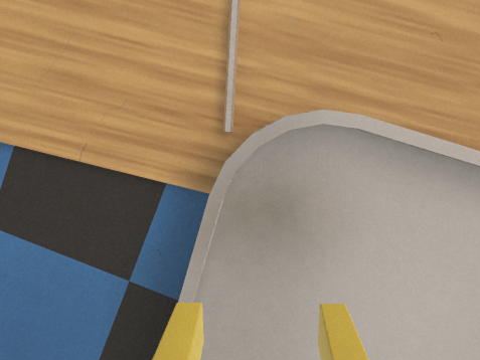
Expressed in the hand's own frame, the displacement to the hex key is 1.0 centimetres left, 5.4 centimetres up and 6.3 centimetres forward.
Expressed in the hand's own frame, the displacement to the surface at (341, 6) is 2.6 centimetres right, 7.2 centimetres up and 6.9 centimetres forward.
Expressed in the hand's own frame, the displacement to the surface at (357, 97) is 3.2 centimetres right, 4.4 centimetres up and 6.5 centimetres forward.
